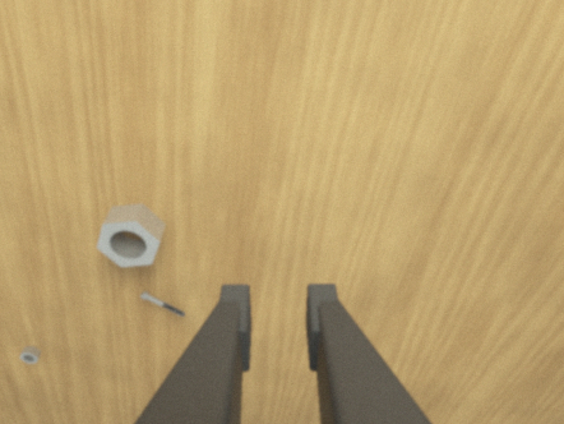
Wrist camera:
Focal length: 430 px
Operator: How far left or right should I steer the arm to line up with the bolt? Round it. Reply in plain English.
Robot: Probably 0.06 m to the left.
Operator: how far till the fingertips are even with the bolt
Round it. Reply in plain English.
Robot: Still 0.07 m.
Operator: How far left or right of the fingertips is pixel x=252, y=22? Round it. Reply in plain English.
Robot: Roughly 0.01 m to the left.
Operator: The nut at x=29, y=354: how far in front of the fingers, along the direction the hand points? Round it. Reply in plain English.
Robot: Around 0.07 m forward.
Operator: What's the approach distance from the fingertips to the nut at x=126, y=245? Round it. Reply in plain English.
Robot: Around 0.06 m forward.
Operator: how far do I still have to push forward to be even with pixel x=252, y=22
Round it. Reply in plain English.
Robot: Estimated 0.07 m.
